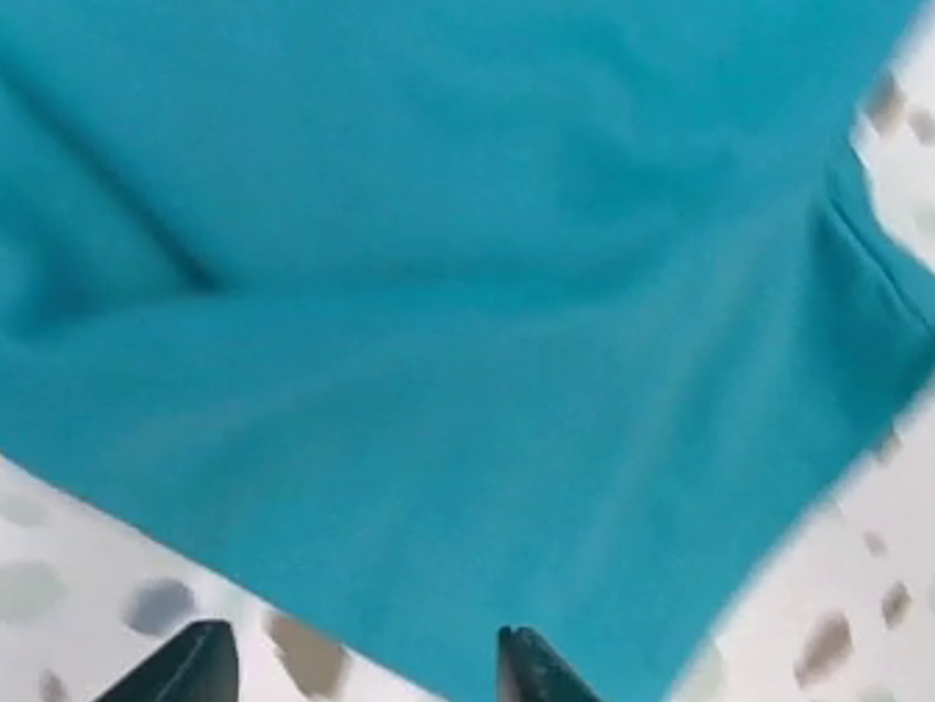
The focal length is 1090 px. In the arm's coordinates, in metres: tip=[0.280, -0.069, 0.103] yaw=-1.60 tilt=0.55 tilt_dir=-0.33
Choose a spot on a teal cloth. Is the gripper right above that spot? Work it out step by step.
Teal cloth: pixel (353, 178)
Going straight down, the gripper lands at: (303, 449)
Offset right in the image ≈ 0.011 m
Offset up in the image ≈ 0.056 m
Image right, in the arm's axes = (cos(yaw), sin(yaw)) = (cos(-1.60), sin(-1.60)) = (-0.029, -1.000)
Image up, in the arm's axes = (-sin(yaw), cos(yaw)) = (1.000, -0.029)
Move = offset right × image right + offset up × image up = 0.011 × (-0.029, -1.000) + 0.056 × (1.000, -0.029) = (0.056, -0.013) m
Goal = tip + move = (0.280, -0.069) + (0.056, -0.013) = (0.336, -0.082) m
Distance to move = √(0.056² + (-0.013)²) = 0.057 m
Lined up (within 0.02 m)? 0.057 ≥ 0.02, so no
